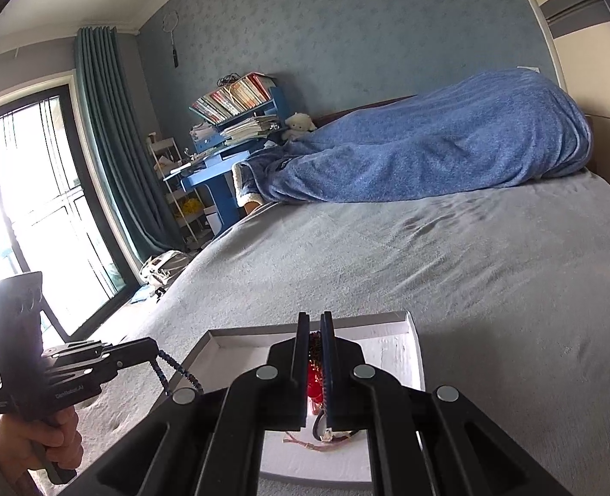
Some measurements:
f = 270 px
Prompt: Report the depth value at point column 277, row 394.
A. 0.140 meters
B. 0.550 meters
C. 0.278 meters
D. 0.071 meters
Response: D

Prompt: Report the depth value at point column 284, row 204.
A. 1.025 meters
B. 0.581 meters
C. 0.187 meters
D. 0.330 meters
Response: A

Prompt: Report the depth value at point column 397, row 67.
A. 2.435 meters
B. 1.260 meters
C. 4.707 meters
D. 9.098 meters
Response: B

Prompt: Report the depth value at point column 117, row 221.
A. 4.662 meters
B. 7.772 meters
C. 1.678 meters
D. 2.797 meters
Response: C

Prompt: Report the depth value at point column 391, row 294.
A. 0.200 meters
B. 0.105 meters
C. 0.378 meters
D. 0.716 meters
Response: C

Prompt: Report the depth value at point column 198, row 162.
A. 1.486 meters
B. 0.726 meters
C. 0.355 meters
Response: A

